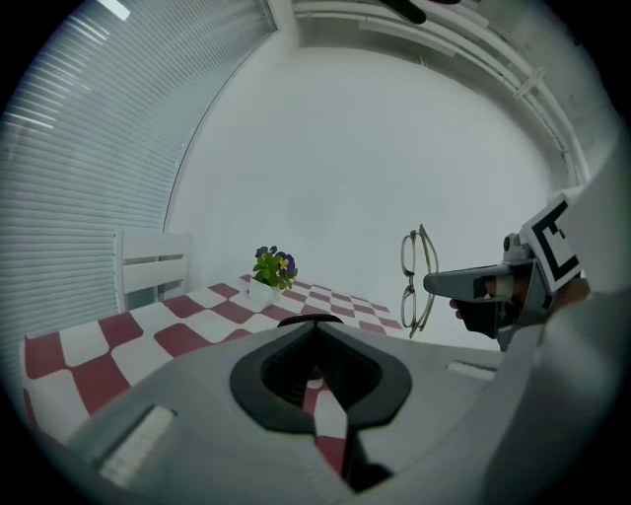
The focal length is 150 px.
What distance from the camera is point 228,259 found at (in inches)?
29.23

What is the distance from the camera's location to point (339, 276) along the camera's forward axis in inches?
26.70

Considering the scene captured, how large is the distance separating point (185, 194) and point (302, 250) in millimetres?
613

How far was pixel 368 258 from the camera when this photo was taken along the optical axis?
661 mm

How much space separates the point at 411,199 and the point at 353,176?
0.996ft

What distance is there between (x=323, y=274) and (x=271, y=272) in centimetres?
38.2

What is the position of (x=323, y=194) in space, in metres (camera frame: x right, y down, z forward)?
(0.038, -0.265, 0.670)

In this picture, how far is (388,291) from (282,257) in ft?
1.806

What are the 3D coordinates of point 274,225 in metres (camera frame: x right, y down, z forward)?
(-0.200, -0.126, 0.703)

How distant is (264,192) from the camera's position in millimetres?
702

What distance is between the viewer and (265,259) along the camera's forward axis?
1.122 ft

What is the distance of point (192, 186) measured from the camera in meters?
0.551

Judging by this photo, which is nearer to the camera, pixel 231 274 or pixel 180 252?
pixel 180 252

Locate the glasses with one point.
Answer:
(410,274)

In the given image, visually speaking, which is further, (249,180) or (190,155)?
(249,180)

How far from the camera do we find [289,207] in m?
0.691

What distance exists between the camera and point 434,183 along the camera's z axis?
60.1 cm

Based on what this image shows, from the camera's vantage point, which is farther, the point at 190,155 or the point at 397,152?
the point at 397,152
